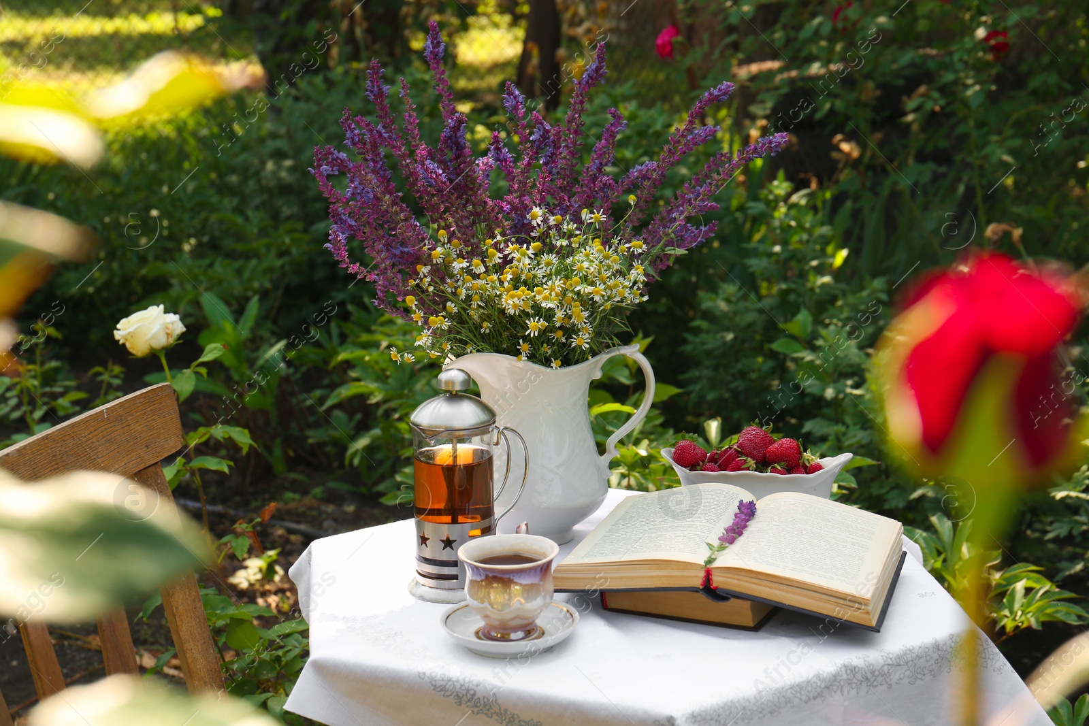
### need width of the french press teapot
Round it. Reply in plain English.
A grasp on the french press teapot requires a jaw opening of about 0.1m.

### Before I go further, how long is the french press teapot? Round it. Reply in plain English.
The estimated length of the french press teapot is 0.2m.

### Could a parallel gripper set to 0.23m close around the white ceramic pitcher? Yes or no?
Yes

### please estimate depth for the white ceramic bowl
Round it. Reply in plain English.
Measured from the camera, the white ceramic bowl is 1.3m away.

